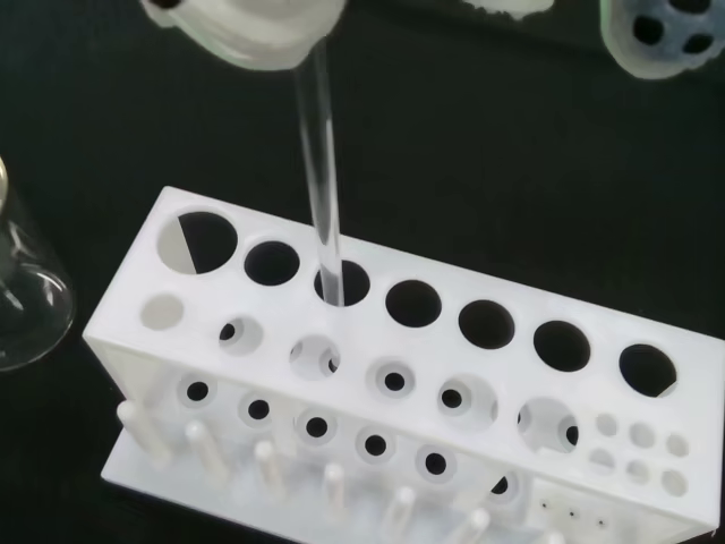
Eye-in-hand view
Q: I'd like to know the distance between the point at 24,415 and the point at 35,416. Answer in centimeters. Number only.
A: 0.5
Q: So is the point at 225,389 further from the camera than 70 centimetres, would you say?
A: No
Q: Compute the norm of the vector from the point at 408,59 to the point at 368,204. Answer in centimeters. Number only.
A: 11.8
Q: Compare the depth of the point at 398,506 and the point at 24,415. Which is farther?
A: point at 24,415
